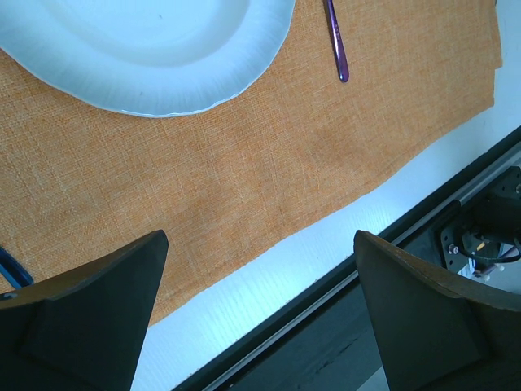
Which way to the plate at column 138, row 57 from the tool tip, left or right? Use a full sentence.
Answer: In the photo, the plate at column 138, row 57 is found to the left of the gripper.
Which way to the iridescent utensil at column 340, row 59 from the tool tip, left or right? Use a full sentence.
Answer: In the photo, the iridescent utensil at column 340, row 59 is found to the right of the gripper.
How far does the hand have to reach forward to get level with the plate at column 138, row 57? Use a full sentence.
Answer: The gripper's remaining advance to be level with the plate at column 138, row 57 is 0.120 m.
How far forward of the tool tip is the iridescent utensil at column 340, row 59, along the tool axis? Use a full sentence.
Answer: Depth-wise, along the approach, the iridescent utensil at column 340, row 59 lies in front of the fingers by 0.209 m.
